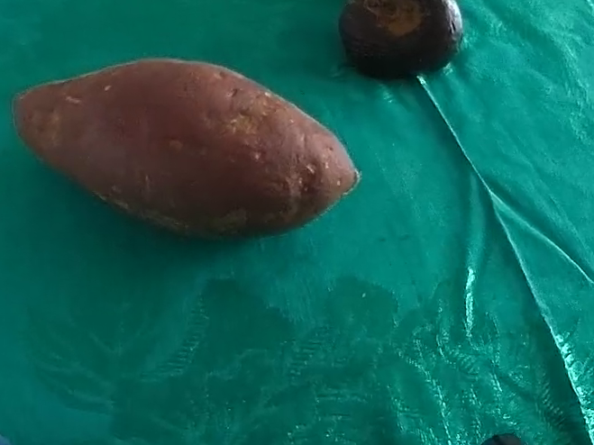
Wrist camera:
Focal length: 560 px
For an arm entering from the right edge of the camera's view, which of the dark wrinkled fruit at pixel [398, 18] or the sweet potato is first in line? the dark wrinkled fruit
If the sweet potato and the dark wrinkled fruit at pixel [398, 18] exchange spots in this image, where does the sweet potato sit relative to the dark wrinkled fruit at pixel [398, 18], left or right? right
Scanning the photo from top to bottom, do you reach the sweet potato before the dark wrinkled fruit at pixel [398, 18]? no
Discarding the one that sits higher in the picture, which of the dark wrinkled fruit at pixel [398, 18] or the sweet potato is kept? the sweet potato
